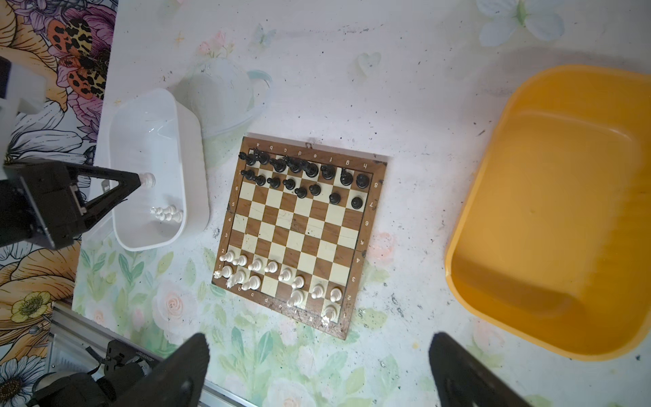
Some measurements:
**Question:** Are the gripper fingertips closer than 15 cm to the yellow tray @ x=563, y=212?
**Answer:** No

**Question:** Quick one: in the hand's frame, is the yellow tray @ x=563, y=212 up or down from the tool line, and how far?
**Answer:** Down: 2.8 cm

